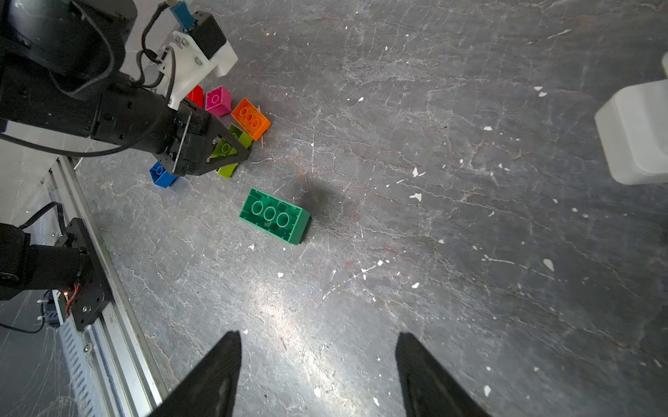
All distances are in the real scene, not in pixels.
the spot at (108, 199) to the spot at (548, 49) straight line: 25.8 in
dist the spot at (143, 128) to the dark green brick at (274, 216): 5.7 in
